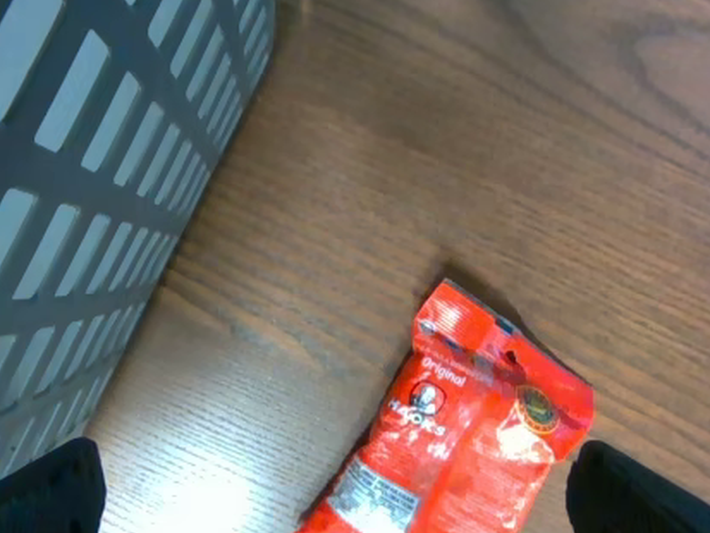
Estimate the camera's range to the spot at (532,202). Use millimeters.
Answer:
333
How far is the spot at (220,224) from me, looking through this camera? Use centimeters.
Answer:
32.5
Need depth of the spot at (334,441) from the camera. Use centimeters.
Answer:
32.1
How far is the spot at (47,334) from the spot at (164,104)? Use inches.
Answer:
3.0
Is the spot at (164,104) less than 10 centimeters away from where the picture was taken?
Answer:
No.
